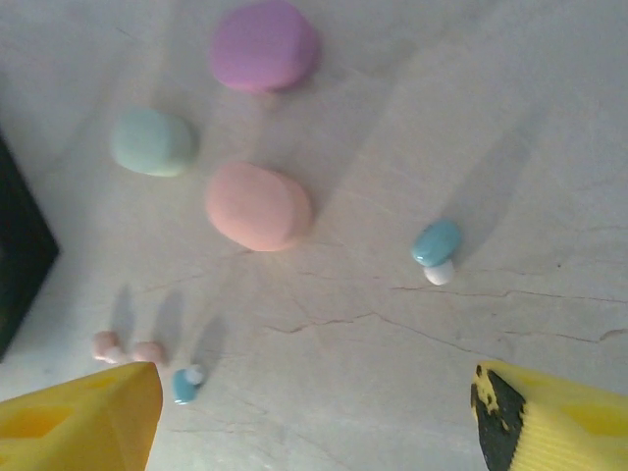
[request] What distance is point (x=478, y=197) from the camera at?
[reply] approximately 16.4 cm
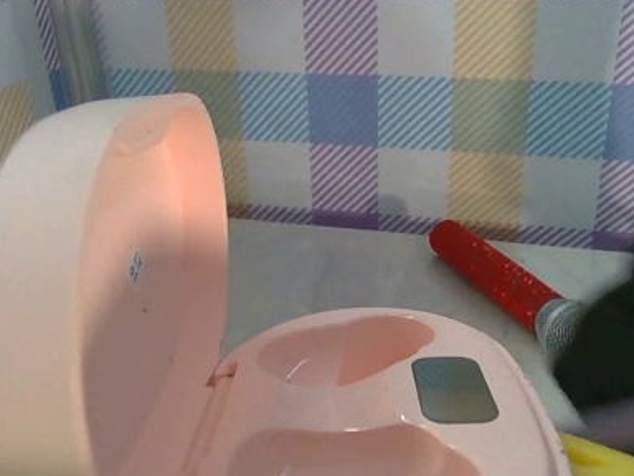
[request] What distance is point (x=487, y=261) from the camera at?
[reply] approximately 59.5 cm
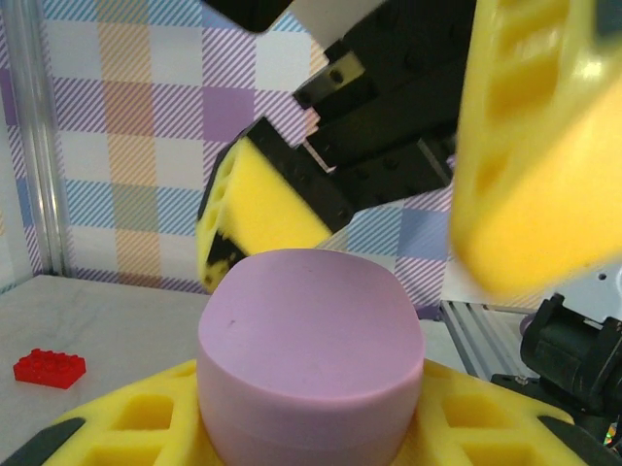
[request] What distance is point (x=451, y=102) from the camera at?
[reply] approximately 12.3 cm
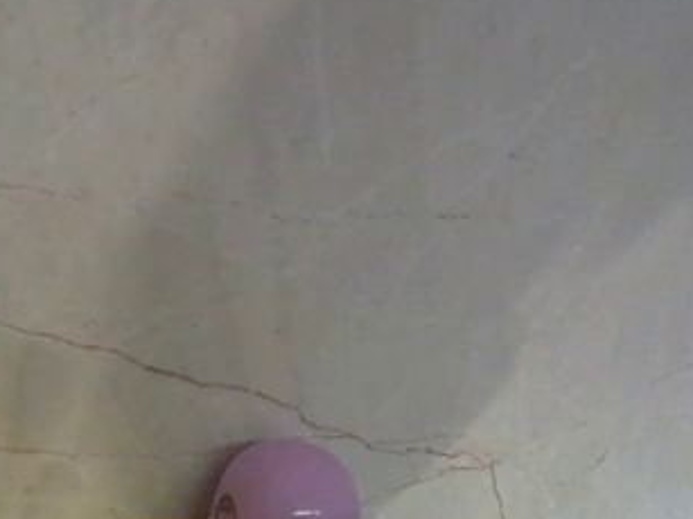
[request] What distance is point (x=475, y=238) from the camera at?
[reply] approximately 10.3 cm
